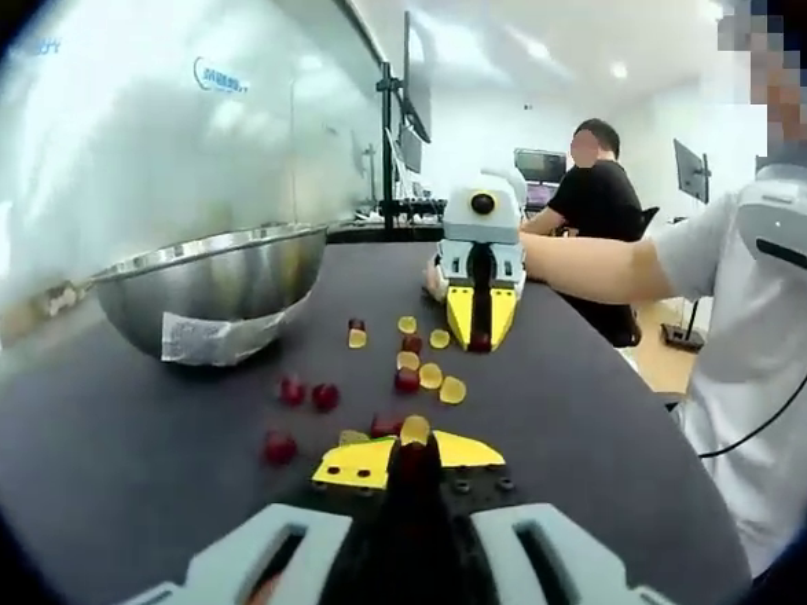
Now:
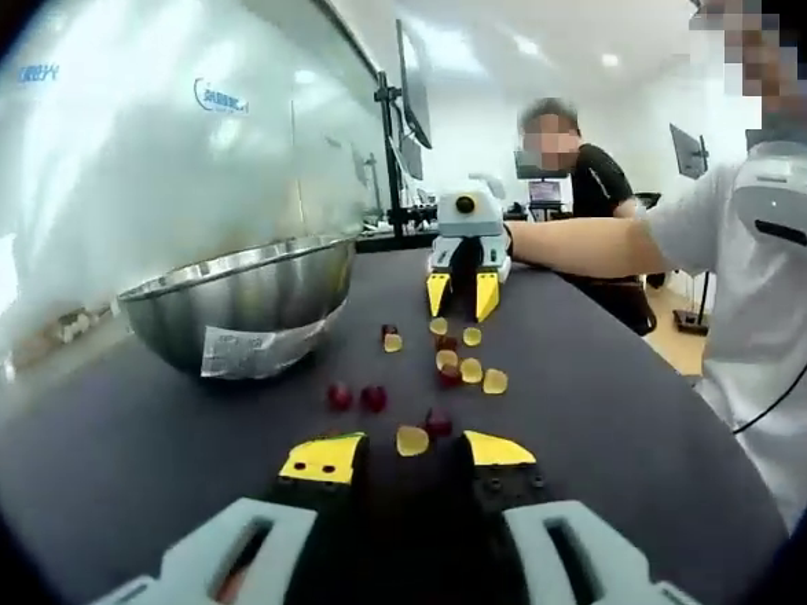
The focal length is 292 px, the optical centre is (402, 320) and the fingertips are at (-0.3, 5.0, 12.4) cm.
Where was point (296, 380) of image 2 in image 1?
[257, 369]
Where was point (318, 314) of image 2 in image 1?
[279, 305]
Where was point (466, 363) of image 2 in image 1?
[426, 368]
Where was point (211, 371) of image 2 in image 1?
[170, 356]
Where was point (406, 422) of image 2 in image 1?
[350, 426]
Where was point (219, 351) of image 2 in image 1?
[176, 337]
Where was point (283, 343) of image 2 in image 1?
[240, 332]
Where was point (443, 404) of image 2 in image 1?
[398, 408]
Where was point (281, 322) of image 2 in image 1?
[242, 311]
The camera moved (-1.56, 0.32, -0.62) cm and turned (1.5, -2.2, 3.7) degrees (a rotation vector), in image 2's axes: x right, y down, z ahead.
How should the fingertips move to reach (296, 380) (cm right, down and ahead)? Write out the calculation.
Match in image 1: (257, 369)
Lens distortion: too large to triangulate
Estimated depth ≈ 20.4 cm
Right of the camera ≈ -7.9 cm
Down from the camera ≈ 4.4 cm
Offset = (right, down, depth) - fingertips = (-7.9, 4.4, 20.4) - (-0.3, 5.0, 12.4) = (-7.6, -0.6, 8.0) cm
Between the fingers? no
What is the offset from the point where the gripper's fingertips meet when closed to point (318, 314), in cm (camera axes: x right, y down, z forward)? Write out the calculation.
Match in image 1: (279, 305)
Lens distortion: too large to triangulate
Estimated depth ≈ 17.8 cm
Right of the camera ≈ -5.3 cm
Down from the camera ≈ -0.4 cm
Offset = (right, down, depth) - fingertips = (-5.3, -0.4, 17.8) - (-0.3, 5.0, 12.4) = (-5.0, -5.4, 5.4) cm
Between the fingers? no
